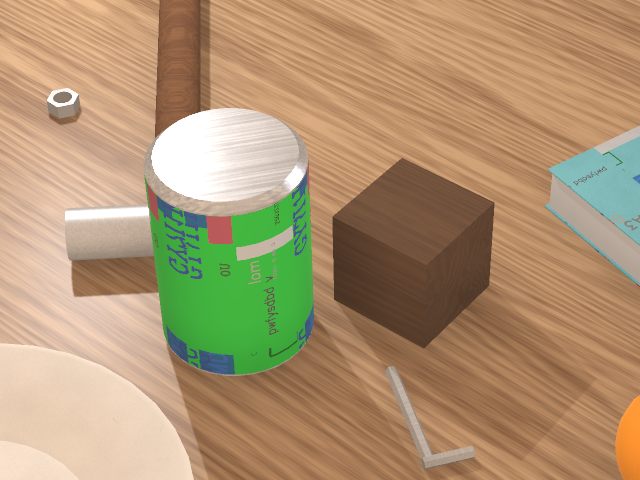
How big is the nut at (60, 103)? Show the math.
True span ≈ 1.7 cm
Endpoints: (48, 106), (78, 100)
Span in pixels = √((78 − 48)² + (106 − 100)²) = 31 px
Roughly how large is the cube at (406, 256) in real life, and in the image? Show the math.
True span ≈ 7.8 cm
Endpoints: (372, 320), (448, 181)
Span in pixels = √((448 − 372)² + (320 − 181)²) = 158 px
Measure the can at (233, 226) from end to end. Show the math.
True span ≈ 12.6 cm
Endpoints: (219, 109), (251, 374)
Span in pixels = √((251 − 219)² + (374 − 109)²) = 267 px
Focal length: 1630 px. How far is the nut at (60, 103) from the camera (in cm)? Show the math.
Depth = focal length × true span ÷ span in pixels = 1630 × 1.7 ÷ 31 = 89.4 cm
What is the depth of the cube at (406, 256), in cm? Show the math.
Depth = focal length × true span ÷ span in pixels = 1630 × 7.8 ÷ 158 = 80.5 cm
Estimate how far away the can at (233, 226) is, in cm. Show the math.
Depth = focal length × true span ÷ span in pixels = 1630 × 12.6 ÷ 267 = 76.9 cm
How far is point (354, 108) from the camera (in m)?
0.93
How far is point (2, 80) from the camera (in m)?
0.96
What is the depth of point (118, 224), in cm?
82.4
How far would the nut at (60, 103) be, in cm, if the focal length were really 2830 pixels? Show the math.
Depth = focal length × true span ÷ span in pixels = 2830 × 1.7 ÷ 31 = 155.2 cm
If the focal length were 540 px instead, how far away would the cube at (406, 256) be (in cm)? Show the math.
Depth = focal length × true span ÷ span in pixels = 540 × 7.8 ÷ 158 = 26.7 cm
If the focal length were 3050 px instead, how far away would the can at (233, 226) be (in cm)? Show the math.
Depth = focal length × true span ÷ span in pixels = 3050 × 12.6 ÷ 267 = 143.9 cm
